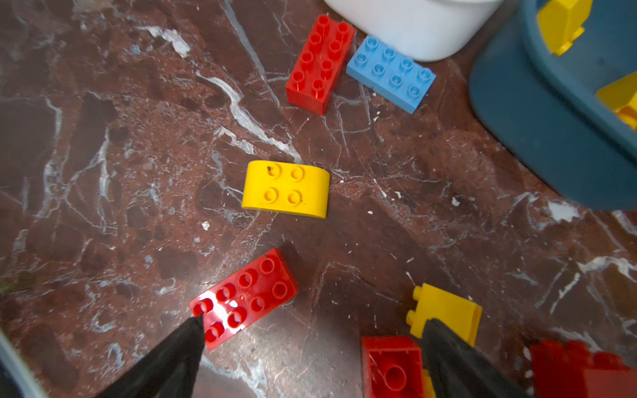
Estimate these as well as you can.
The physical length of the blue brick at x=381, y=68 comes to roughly 6.2 centimetres.
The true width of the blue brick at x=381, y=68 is 3.5 centimetres.
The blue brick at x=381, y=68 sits 17.7 centimetres from the camera.
